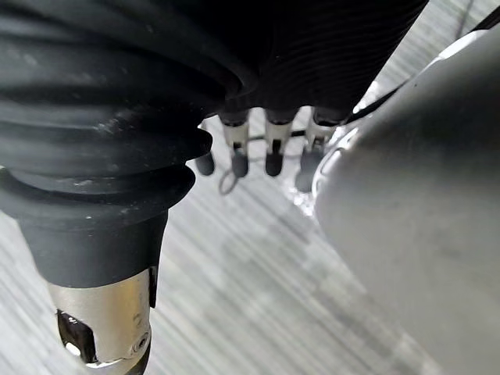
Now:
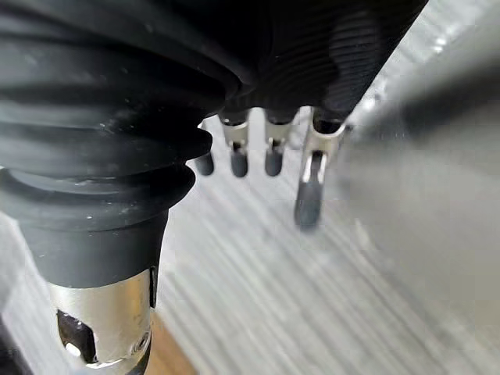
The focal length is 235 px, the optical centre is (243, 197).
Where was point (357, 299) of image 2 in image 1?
[317, 346]
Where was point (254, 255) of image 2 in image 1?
[205, 315]
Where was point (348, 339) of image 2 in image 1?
out of view
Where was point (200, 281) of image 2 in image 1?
hidden
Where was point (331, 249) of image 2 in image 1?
[284, 295]
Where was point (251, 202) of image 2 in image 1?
[197, 256]
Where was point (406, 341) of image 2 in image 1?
out of view
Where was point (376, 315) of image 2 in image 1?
[338, 359]
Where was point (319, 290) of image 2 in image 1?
[279, 342]
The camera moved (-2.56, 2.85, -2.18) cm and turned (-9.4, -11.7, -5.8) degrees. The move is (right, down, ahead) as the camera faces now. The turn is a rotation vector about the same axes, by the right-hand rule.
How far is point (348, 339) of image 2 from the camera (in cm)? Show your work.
Same point in image 1: out of view, so can't triangulate
Estimated depth ~ 64.4 cm
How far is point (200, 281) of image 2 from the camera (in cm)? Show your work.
Same point in image 1: hidden, so can't triangulate
Estimated depth ~ 81.1 cm
